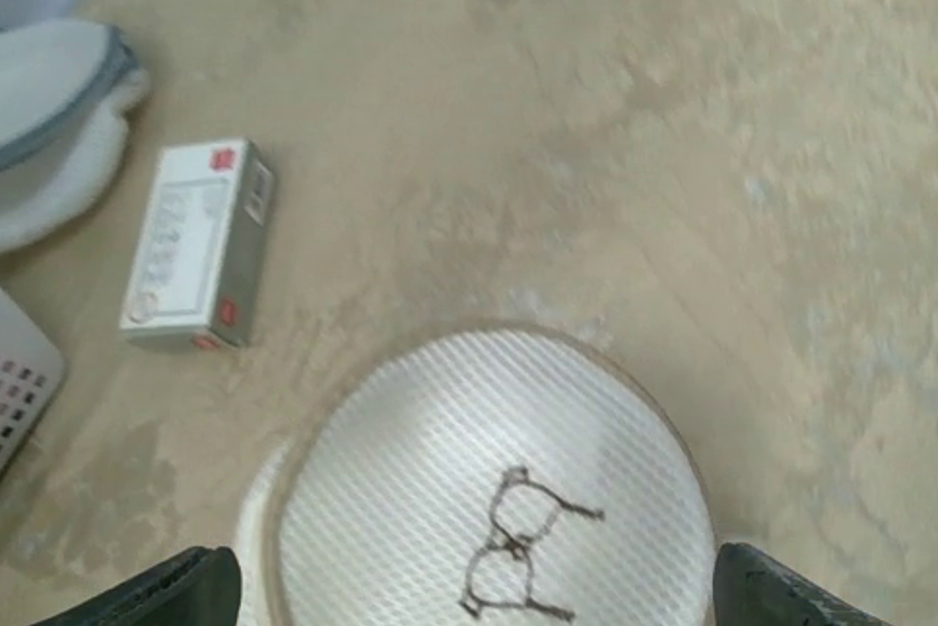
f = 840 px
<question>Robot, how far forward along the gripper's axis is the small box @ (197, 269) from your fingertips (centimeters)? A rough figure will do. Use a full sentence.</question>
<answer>Ignoring sideways offset, the small box @ (197, 269) is ahead of the fingertips along the tool axis by 26 centimeters.</answer>
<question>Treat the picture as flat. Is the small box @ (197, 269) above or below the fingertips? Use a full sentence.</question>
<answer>The small box @ (197, 269) appears above the fingertips in the picture.</answer>
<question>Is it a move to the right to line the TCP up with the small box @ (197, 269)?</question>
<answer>No.</answer>
